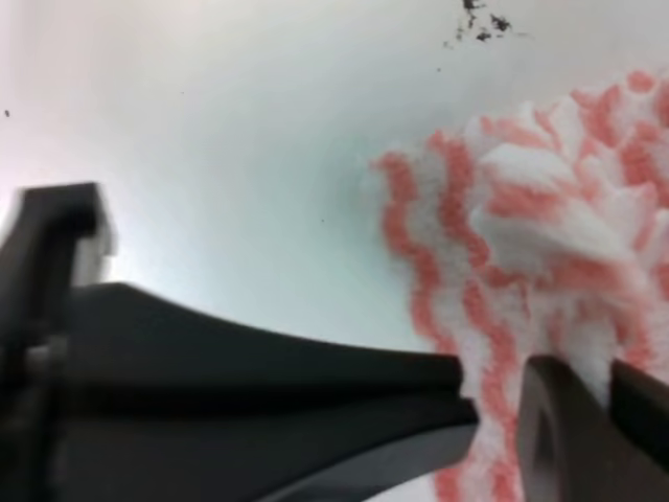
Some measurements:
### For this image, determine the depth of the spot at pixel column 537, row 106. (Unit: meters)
0.142

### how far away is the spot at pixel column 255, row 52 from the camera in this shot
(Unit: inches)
7.2

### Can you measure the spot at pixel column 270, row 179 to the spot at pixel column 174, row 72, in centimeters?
4.9

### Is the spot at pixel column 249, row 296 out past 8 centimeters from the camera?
Yep

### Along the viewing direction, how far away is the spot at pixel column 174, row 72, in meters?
0.200

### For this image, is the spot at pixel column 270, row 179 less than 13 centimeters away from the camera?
Nope

